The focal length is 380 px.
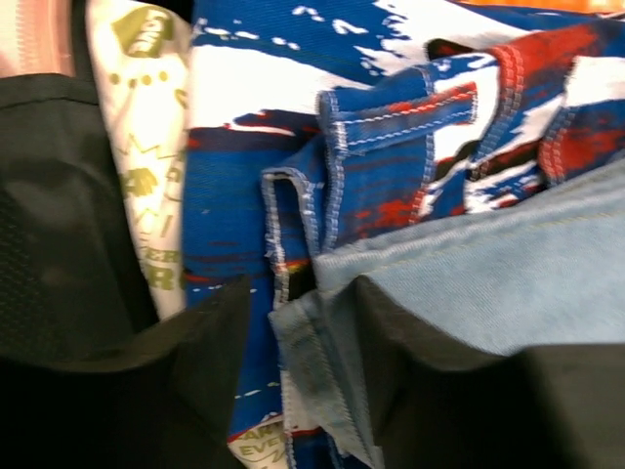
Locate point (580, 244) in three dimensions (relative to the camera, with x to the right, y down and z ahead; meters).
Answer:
(0.107, 0.002, 0.153)

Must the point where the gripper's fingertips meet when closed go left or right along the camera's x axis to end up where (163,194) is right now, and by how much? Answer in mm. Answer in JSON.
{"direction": "left", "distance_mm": 52}

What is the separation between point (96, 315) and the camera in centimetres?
15.2

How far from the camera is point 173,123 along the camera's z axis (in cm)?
14.0

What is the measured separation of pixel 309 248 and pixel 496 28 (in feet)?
0.40

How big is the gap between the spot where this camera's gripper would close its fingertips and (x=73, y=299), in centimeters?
9.0

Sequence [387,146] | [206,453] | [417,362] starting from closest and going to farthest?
[417,362]
[206,453]
[387,146]

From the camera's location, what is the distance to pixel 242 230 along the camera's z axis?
0.14m

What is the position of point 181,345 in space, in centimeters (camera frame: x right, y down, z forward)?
(-2.8, 2.2, 7.9)

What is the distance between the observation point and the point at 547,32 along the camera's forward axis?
15.6cm

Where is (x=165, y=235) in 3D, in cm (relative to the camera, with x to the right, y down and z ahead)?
(-5.8, -0.2, 14.8)

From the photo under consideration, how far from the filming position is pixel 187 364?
0.08 meters

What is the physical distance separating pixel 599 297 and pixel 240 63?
16.8 cm

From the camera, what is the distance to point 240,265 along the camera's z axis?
0.14 m

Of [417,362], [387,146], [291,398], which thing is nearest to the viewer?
[417,362]

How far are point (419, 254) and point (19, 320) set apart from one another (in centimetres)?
16.0

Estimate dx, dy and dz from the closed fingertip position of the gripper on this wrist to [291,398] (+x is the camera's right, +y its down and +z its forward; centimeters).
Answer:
(-0.4, 5.2, 1.4)

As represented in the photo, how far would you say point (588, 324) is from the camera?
0.16 m

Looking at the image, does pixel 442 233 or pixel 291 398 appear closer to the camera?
pixel 442 233

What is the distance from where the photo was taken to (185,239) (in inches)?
5.48

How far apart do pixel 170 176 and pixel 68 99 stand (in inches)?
1.71

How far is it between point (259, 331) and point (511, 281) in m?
0.10

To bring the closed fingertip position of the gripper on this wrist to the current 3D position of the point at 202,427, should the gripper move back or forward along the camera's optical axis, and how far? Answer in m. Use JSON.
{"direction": "back", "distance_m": 0.062}

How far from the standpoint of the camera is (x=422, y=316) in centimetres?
13.6

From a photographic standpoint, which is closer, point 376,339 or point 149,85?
point 376,339

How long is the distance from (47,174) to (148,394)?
0.385 feet
